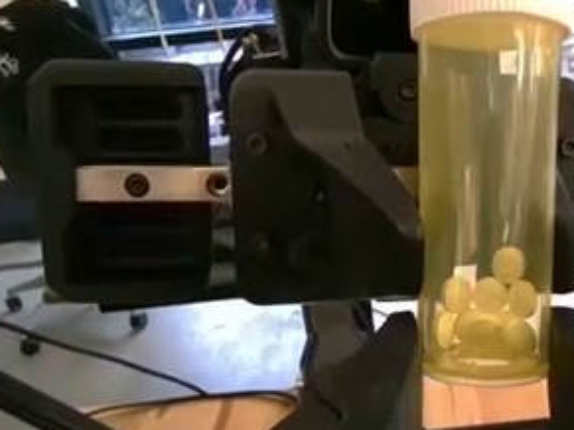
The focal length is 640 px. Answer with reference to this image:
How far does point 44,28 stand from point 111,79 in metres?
2.698

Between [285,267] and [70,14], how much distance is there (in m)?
2.770

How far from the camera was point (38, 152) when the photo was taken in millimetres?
169

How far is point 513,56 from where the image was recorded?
0.096 m

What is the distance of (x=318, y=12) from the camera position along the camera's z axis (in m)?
0.184

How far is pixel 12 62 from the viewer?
2.617 meters

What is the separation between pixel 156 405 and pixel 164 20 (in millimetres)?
3028

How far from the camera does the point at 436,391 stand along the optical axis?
0.732 m

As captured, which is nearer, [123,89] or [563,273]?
[563,273]

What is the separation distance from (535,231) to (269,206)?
2.85 inches

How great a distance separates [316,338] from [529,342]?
1.573 ft

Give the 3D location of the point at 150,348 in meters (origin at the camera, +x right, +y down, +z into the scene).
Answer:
(-0.483, 0.494, 2.508)

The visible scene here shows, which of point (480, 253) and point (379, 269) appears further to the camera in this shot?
point (379, 269)

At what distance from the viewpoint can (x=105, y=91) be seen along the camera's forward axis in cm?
17.0

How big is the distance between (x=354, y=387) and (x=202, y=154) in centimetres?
10.4

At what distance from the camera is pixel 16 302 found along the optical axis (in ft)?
9.886

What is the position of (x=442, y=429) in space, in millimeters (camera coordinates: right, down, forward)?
(166, 229, 660)

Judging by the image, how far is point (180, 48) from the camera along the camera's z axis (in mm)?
3588

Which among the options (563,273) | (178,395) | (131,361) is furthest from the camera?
(131,361)

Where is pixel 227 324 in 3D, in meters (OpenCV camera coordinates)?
(-0.211, 0.420, 2.543)

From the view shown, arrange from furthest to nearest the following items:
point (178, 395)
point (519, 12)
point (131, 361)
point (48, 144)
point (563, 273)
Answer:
point (131, 361) > point (178, 395) > point (48, 144) > point (563, 273) > point (519, 12)

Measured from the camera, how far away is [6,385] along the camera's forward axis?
2.014 ft

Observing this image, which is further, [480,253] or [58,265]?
[58,265]
